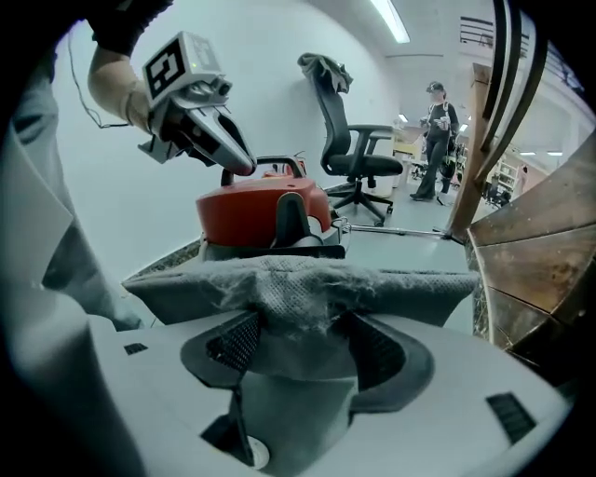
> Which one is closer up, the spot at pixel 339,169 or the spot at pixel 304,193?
the spot at pixel 304,193
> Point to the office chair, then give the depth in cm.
349,141, 109 cm
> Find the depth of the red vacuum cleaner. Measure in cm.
14 cm
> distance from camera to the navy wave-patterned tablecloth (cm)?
navy wave-patterned tablecloth not visible
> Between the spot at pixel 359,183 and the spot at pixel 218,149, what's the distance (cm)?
113 cm
